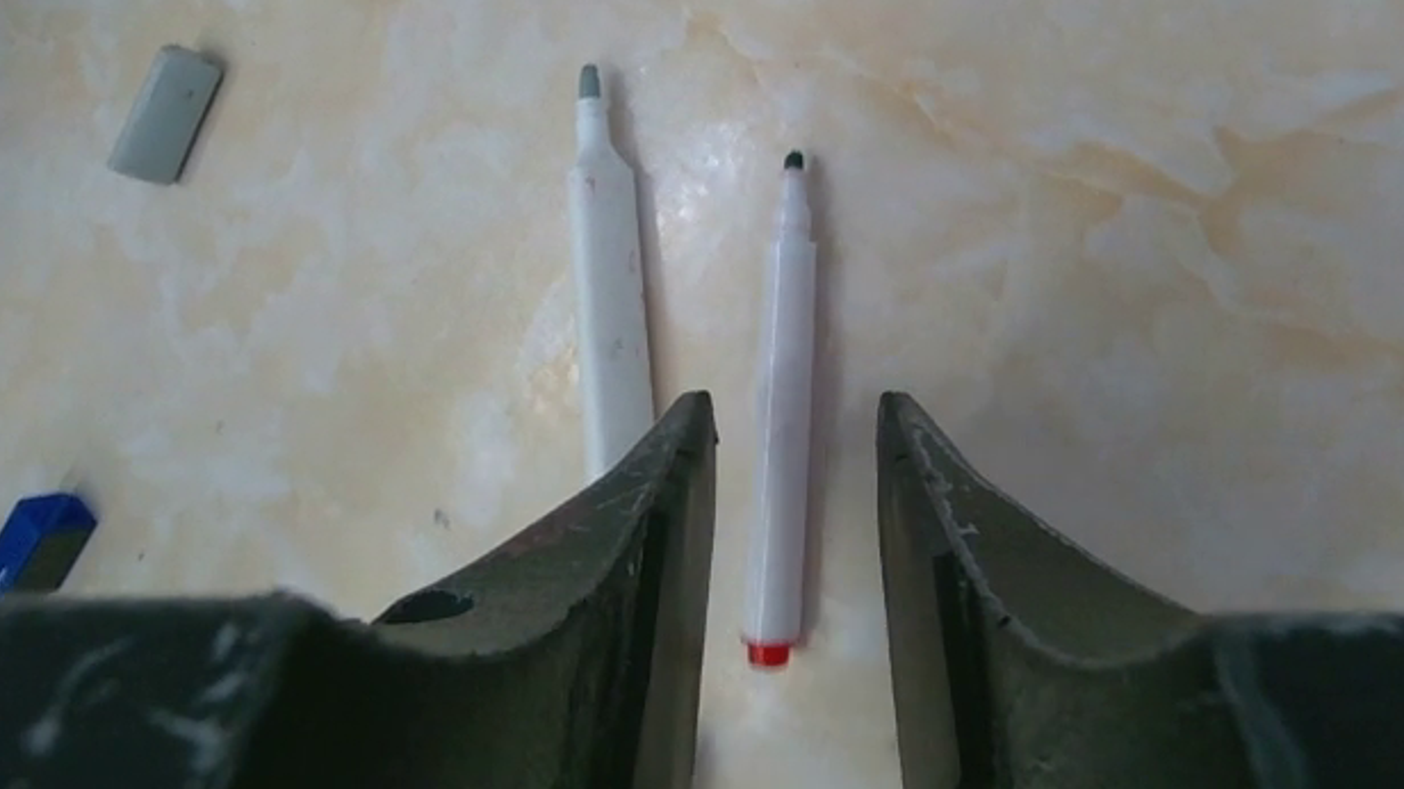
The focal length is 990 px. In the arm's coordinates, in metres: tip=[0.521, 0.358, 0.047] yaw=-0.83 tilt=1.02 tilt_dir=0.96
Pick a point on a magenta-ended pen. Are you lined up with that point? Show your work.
Magenta-ended pen: at (773, 559)
Spot straight below the gripper: (841, 404)
Error right in the picture ≈ -0.012 m
Error up in the picture ≈ -0.027 m
Picture right, in the arm's axes = (cos(yaw), sin(yaw)) = (cos(-0.83), sin(-0.83)) = (0.675, -0.738)
Picture up, in the arm's axes = (-sin(yaw), cos(yaw)) = (0.738, 0.675)
Move = error right * picture right + error up * picture up = -0.012 * (0.675, -0.738) + (-0.027) * (0.738, 0.675) = (-0.028, -0.009) m
Goal = tip + move = (0.521, 0.358) + (-0.028, -0.009) = (0.493, 0.349) m
Distance to move = sqrt((-0.028)^2 + (-0.009)^2) = 0.029 m
Lined up (within 0.02 m)? 0.029 >= 0.02, so no
